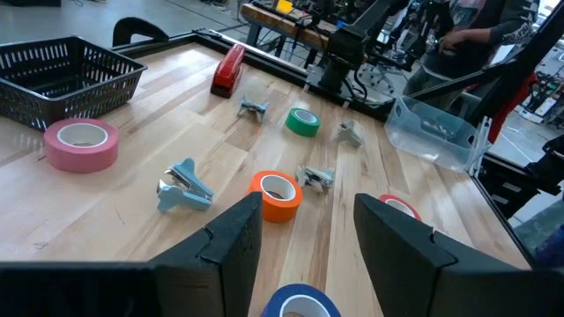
- farthest of the spot at (72, 119) and the spot at (216, 151): the spot at (216, 151)
- the spot at (201, 136) distance from viewpoint: 40.5 cm
- range to the spot at (278, 68): 77.9 cm
- measured depth of the spot at (418, 251): 6.5 cm
- true distance the spot at (108, 180) to the spot at (72, 119): 7.9 cm
